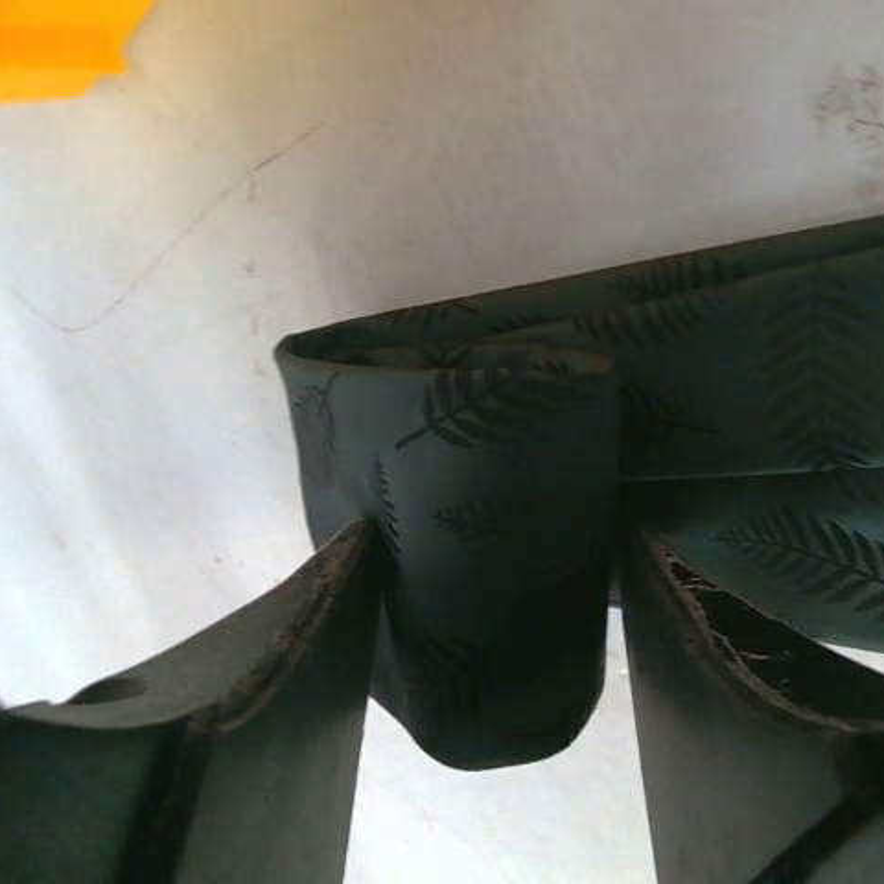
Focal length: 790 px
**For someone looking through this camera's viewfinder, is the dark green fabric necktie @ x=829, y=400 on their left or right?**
Right.

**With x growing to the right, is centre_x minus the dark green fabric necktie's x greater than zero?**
No.

